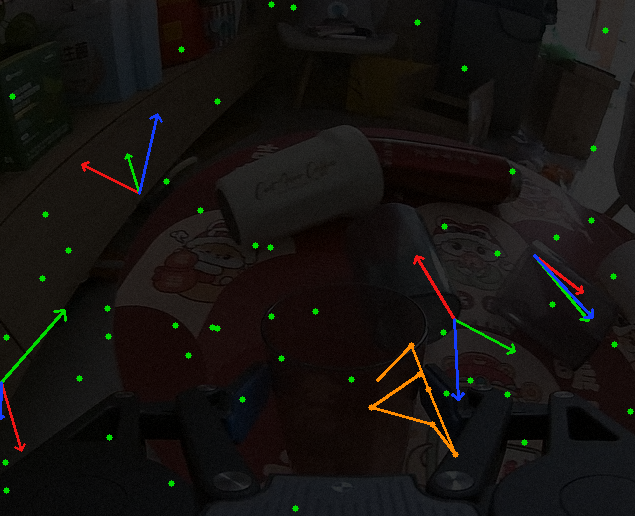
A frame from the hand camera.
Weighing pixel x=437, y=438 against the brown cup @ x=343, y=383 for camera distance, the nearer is the brown cup @ x=343, y=383.
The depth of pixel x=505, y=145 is 143 centimeters.
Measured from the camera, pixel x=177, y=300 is 29 centimeters away.
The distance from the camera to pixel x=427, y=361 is 25 centimeters.
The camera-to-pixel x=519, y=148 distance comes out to 141 centimeters.
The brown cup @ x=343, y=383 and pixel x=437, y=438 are 14 centimeters apart.
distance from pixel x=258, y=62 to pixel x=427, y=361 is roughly 155 centimeters
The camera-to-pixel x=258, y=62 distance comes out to 145 centimeters.
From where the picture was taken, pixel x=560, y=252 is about 35 centimeters away.
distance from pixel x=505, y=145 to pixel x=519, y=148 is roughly 7 centimeters
